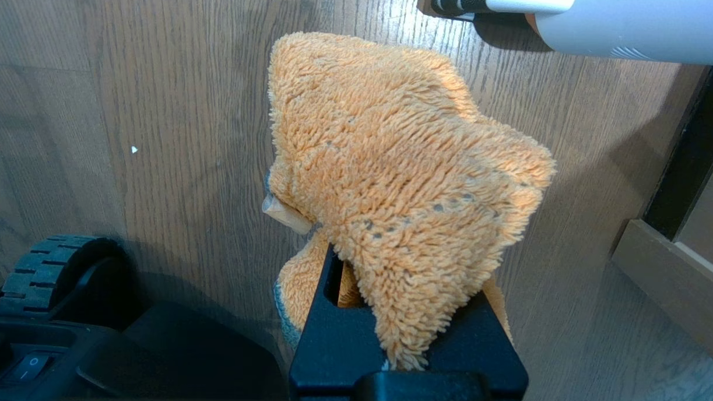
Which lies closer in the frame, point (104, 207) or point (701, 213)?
point (701, 213)

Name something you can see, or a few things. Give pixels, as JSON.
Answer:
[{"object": "fuzzy orange cloth", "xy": [401, 168]}]

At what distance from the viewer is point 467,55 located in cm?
36.7

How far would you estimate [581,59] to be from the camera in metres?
0.362

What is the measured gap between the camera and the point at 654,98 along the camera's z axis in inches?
14.65

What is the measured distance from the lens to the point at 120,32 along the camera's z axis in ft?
1.238

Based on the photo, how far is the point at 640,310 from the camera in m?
0.479

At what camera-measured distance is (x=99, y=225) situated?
18.72 inches

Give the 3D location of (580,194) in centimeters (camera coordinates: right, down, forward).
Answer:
(25.2, -0.6, 42.0)

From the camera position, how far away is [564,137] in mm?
395

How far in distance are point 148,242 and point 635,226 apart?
0.578 meters

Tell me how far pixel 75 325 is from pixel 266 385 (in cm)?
24.7

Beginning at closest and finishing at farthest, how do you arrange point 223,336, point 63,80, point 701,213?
point 701,213, point 63,80, point 223,336

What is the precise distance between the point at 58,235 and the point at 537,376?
661 mm

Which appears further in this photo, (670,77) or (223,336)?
(223,336)

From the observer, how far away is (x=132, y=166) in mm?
439

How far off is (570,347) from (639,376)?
12.0cm

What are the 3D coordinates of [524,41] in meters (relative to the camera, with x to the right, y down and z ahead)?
(0.161, -0.152, 0.359)
